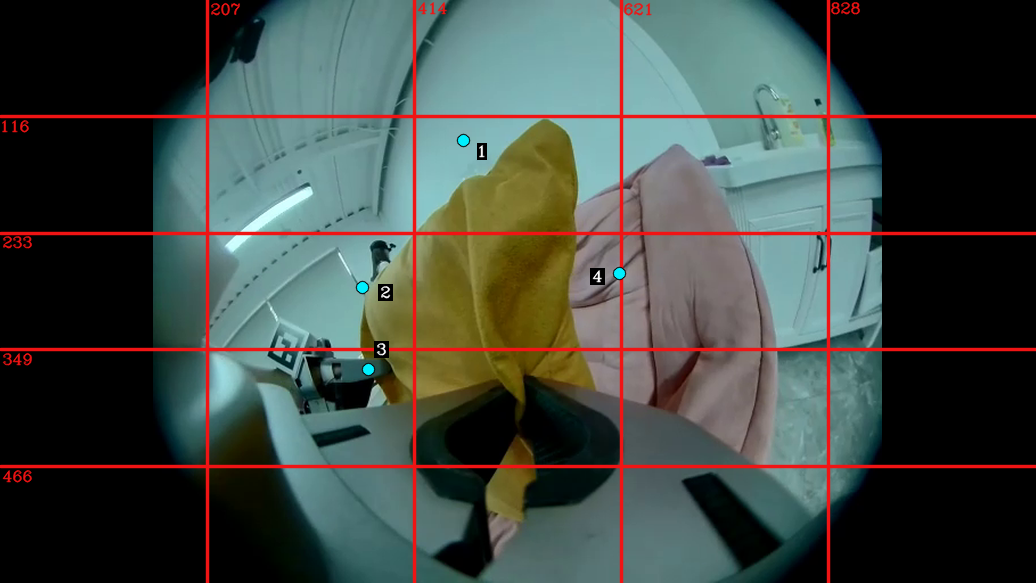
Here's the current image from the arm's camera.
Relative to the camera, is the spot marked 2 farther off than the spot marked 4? Yes
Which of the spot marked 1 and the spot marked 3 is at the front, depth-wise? The spot marked 3
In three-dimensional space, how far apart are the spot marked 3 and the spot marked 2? 353.8 cm
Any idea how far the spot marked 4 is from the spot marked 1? 148.2 cm
